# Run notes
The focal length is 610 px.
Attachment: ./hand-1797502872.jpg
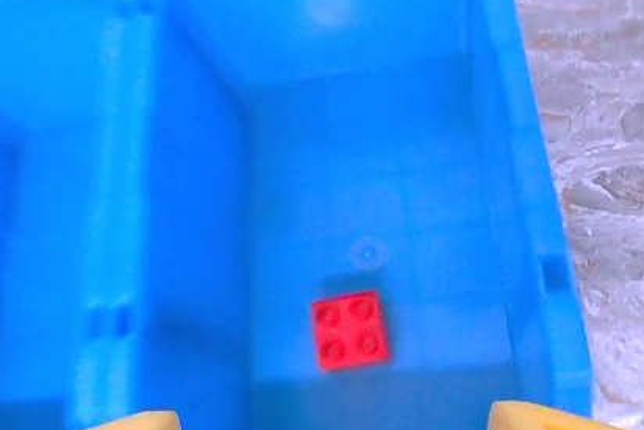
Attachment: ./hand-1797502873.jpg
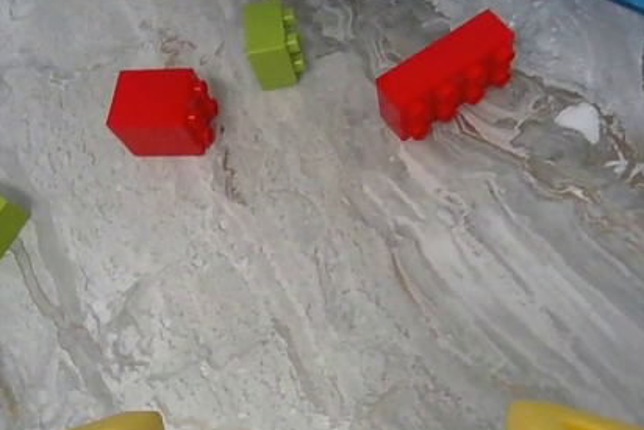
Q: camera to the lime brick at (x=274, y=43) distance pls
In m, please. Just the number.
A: 0.289
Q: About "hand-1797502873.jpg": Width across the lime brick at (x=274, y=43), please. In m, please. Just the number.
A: 0.026
